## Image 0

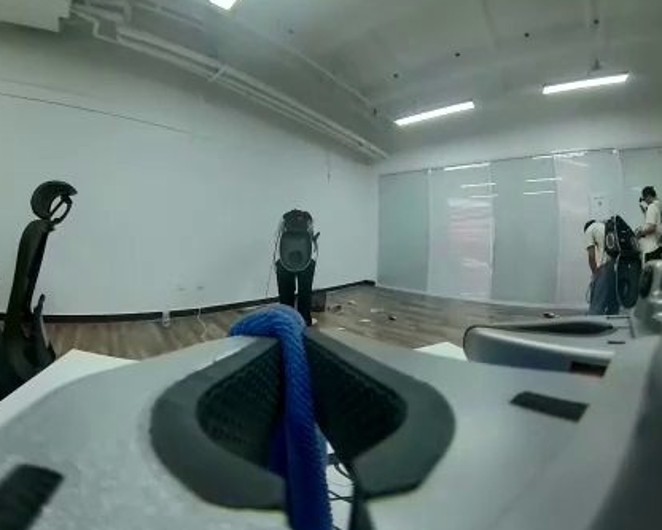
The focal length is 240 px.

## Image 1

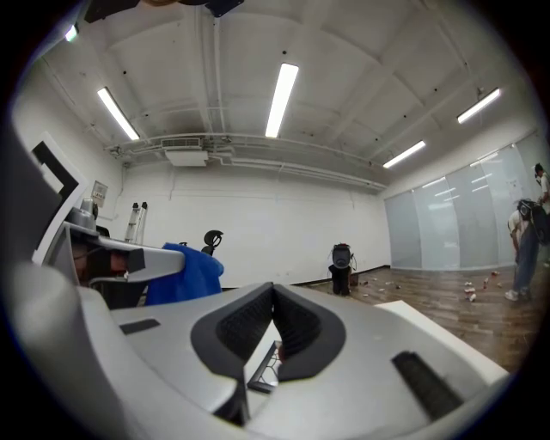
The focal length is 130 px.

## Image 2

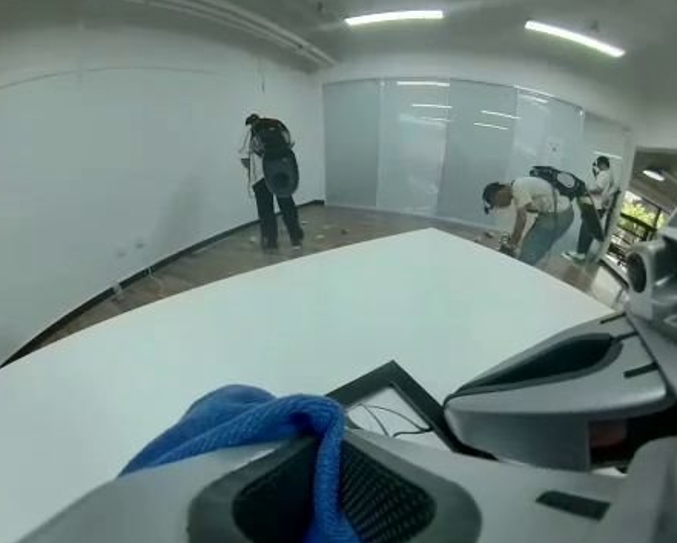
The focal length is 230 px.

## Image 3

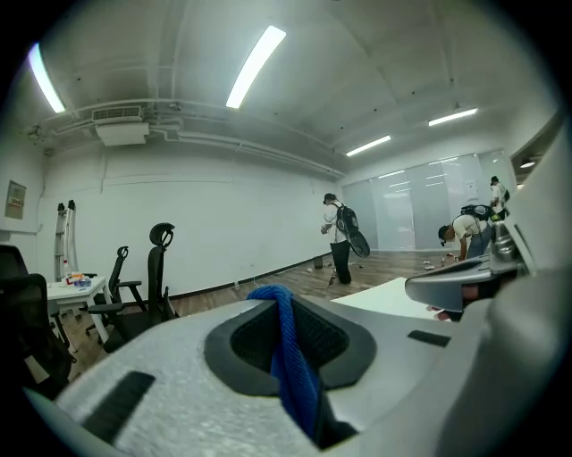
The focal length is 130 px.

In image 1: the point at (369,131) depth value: 2.64 m
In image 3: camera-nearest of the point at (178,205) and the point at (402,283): The point at (402,283)
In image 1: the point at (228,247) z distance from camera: 2.79 m
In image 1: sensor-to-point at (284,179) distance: 3.44 m
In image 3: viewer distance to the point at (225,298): 2.08 m
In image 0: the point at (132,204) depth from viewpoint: 1.94 m
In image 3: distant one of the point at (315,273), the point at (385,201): The point at (385,201)
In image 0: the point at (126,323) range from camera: 2.06 m
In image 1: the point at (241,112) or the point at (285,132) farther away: The point at (285,132)
